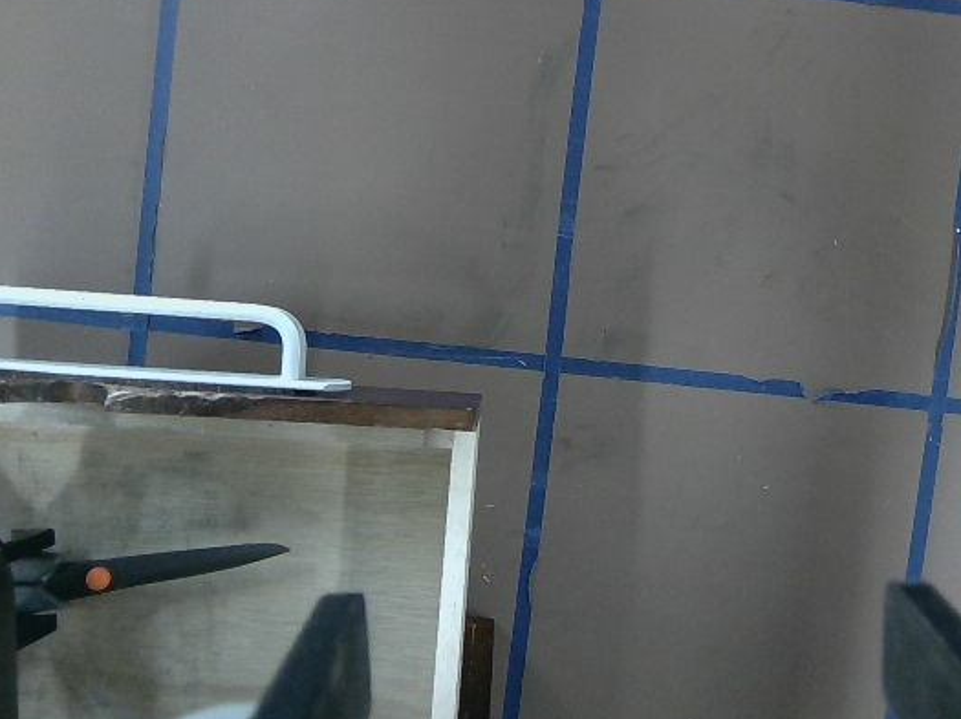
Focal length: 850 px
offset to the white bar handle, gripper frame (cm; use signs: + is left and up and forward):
(+15.0, +3.5, +18.5)
